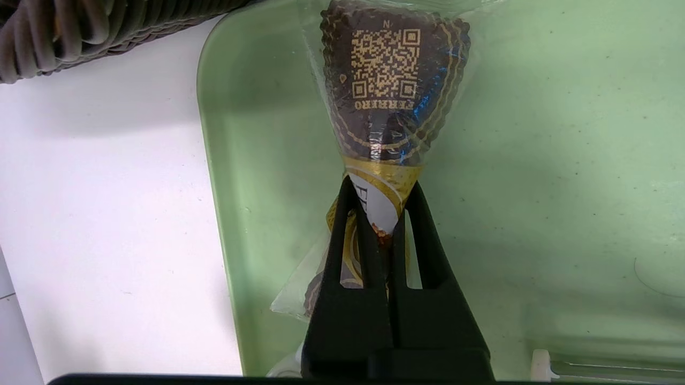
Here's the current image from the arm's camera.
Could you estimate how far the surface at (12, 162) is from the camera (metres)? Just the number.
0.337
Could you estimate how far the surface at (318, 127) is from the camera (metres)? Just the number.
0.150
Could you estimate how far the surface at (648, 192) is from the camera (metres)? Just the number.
0.100
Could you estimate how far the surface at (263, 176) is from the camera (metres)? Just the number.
0.171
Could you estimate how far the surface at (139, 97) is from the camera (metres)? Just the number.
0.211
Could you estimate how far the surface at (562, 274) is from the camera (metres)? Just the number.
0.115
